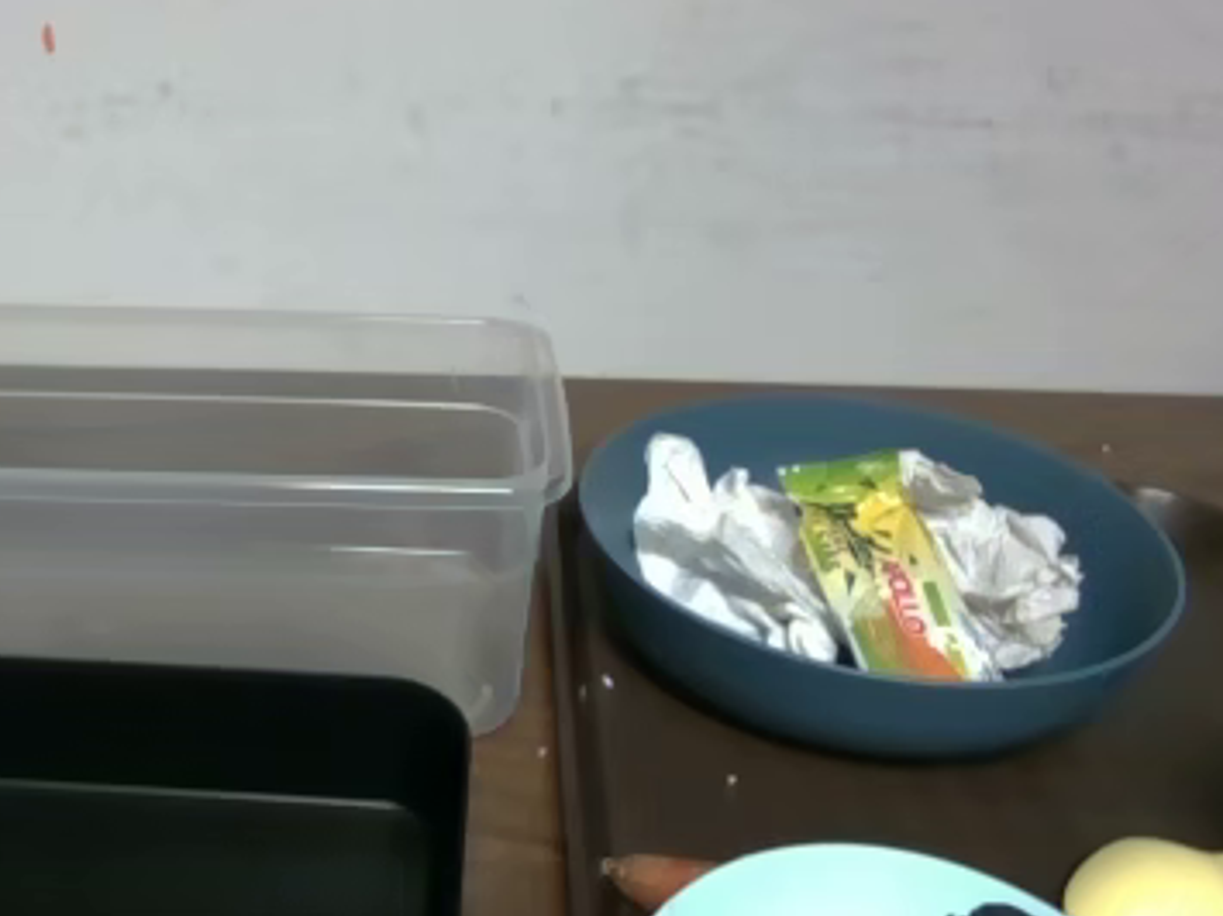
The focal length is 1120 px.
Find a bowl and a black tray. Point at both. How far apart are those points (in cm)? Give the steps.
Bowl: at (821, 704), depth: about 34.1 cm
Black tray: at (177, 831), depth: about 32.5 cm
Gap in the image plane: about 19.6 cm
Depth gap = 34.1 - 32.5 = 1.6 cm
Straight-line distance = sqrt(gap in the image plane^2 + depth gap^2) = sqrt(19.6^2 + 1.6^2) = 19.7 cm
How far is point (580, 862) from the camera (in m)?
0.319
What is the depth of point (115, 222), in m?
0.580
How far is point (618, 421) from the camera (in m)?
0.572
